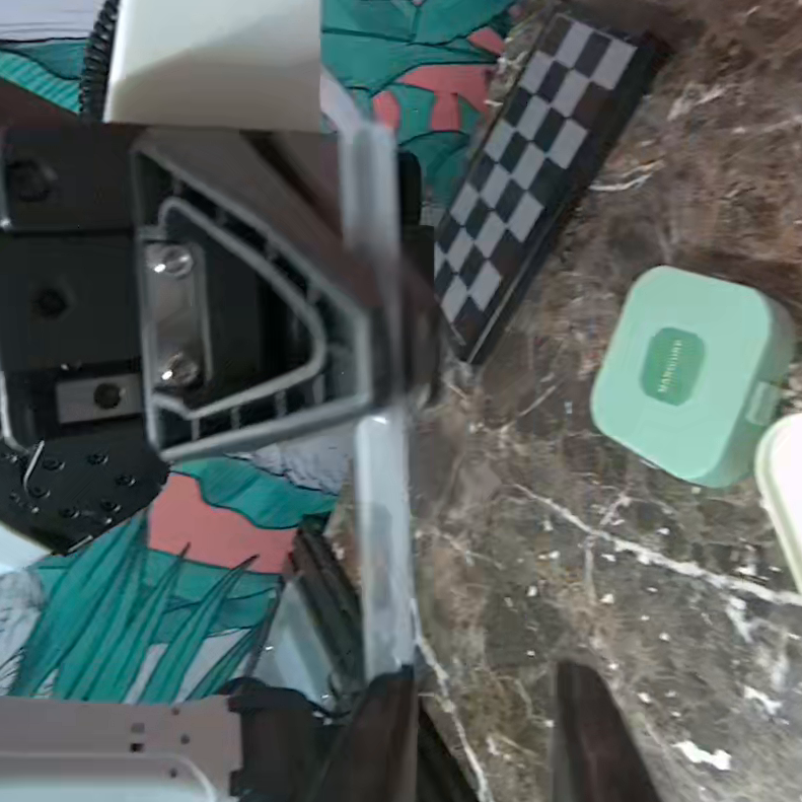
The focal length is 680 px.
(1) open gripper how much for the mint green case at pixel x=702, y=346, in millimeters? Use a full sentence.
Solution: In reality, the mint green case at pixel x=702, y=346 is 106 millimeters wide.
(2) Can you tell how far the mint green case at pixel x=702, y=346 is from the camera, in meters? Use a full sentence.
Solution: The estimated depth of the mint green case at pixel x=702, y=346 from the camera is 0.39 meters.
